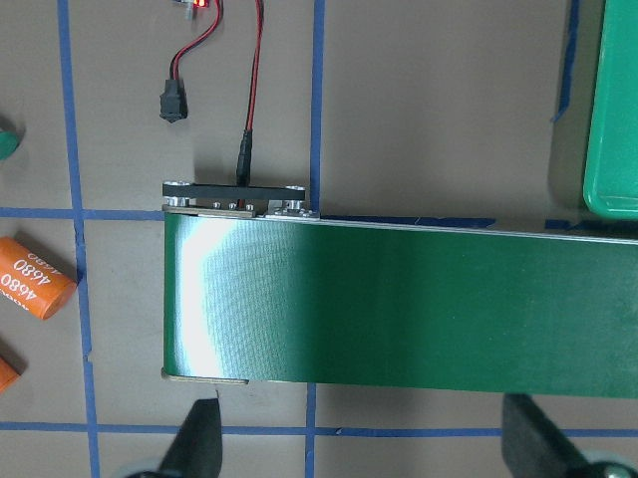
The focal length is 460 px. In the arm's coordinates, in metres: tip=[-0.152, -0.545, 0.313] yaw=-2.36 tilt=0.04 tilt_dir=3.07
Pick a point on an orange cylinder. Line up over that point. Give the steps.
Orange cylinder: at (32, 283)
Where the gripper would land: (330, 266)
Offset right in the image ≈ -0.281 m
Offset up in the image ≈ -0.017 m
Image right, in the arm's axes = (cos(yaw), sin(yaw)) = (cos(-2.36), sin(-2.36)) = (-0.710, -0.704)
Image up, in the arm's axes = (-sin(yaw), cos(yaw)) = (0.704, -0.710)
Move = offset right × image right + offset up × image up = -0.281 × (-0.710, -0.704) + (-0.017) × (0.704, -0.710) = (0.188, 0.210) m
Goal = tip + move = (-0.152, -0.545) + (0.188, 0.210) = (0.036, -0.335) m
Length of the move = √(0.188² + 0.210²) = 0.282 m
Lined up already (within 0.02 m)? 0.282 ≥ 0.02, so no
